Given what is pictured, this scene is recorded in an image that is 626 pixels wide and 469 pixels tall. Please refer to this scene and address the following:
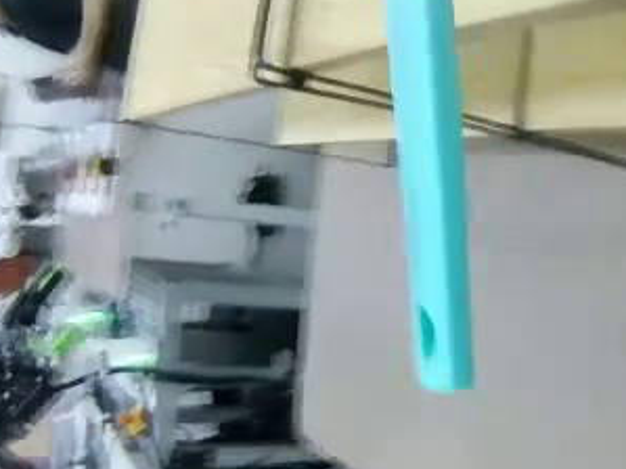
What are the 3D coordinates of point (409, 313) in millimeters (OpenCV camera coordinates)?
(113, 93, 888)

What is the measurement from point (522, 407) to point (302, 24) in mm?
463

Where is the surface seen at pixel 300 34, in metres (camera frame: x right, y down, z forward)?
(-0.009, -0.112, 0.416)

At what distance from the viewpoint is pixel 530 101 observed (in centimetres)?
50.3

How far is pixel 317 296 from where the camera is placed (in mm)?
1096

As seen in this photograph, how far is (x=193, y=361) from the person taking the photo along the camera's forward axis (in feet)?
8.284

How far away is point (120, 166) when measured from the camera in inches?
89.76

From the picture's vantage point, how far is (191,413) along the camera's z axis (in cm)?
292.2

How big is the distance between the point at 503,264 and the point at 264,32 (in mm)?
430

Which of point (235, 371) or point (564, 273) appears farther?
point (235, 371)

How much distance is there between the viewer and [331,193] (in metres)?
1.076

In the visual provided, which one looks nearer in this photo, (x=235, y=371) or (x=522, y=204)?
(x=522, y=204)

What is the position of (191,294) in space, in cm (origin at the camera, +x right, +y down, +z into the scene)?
(-38.8, 18.5, 238.6)

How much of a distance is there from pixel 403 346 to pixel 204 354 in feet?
5.941

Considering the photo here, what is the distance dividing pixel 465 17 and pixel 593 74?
200 mm

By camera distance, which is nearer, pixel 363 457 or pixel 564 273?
pixel 564 273

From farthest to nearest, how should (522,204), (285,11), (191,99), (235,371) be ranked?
(235,371) > (522,204) > (191,99) > (285,11)

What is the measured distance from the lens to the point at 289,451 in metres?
2.613

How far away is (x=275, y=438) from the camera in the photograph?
2709mm

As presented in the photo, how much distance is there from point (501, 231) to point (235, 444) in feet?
6.660

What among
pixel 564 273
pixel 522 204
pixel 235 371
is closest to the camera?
pixel 564 273

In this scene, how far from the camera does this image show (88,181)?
8.252ft

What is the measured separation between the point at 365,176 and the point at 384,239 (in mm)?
100
